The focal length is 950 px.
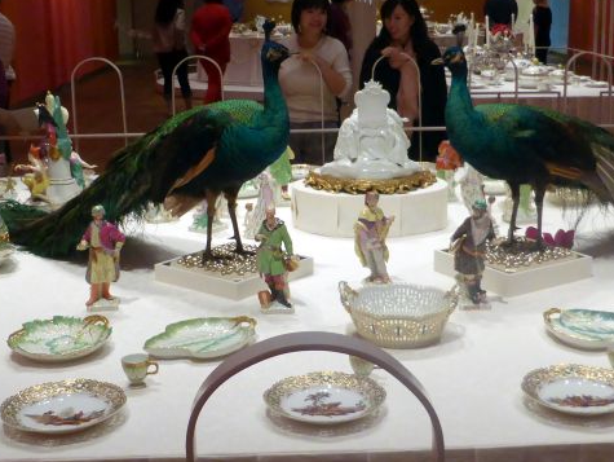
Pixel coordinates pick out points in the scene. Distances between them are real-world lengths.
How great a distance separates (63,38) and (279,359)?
1199 cm

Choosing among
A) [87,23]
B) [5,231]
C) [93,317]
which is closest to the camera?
[93,317]

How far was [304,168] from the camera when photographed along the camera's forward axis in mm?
4028

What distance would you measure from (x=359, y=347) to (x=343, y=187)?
229 centimetres

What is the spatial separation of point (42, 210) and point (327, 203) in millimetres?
936

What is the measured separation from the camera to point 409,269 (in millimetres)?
2815

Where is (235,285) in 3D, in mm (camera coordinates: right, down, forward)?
(-189, 145, 2553)

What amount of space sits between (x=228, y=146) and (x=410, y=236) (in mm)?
877

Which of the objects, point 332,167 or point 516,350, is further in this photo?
point 332,167

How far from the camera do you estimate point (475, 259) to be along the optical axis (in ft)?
7.95

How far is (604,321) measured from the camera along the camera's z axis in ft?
7.28

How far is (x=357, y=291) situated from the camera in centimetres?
231

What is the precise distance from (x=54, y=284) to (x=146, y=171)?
417 mm

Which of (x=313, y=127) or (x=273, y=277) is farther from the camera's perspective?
(x=313, y=127)

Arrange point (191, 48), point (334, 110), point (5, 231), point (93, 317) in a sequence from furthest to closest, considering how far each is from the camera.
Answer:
point (191, 48)
point (334, 110)
point (5, 231)
point (93, 317)

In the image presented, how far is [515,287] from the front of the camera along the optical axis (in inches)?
100

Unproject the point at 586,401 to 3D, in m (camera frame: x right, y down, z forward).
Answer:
(0.53, 0.32, 1.77)

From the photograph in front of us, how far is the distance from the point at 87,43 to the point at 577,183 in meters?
13.1

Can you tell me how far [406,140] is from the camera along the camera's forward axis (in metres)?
3.42

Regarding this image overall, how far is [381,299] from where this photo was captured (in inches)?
91.2

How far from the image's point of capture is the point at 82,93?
42.1 ft

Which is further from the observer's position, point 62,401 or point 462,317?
point 462,317

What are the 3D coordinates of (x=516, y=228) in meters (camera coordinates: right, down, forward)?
(0.70, -0.01, 3.15)
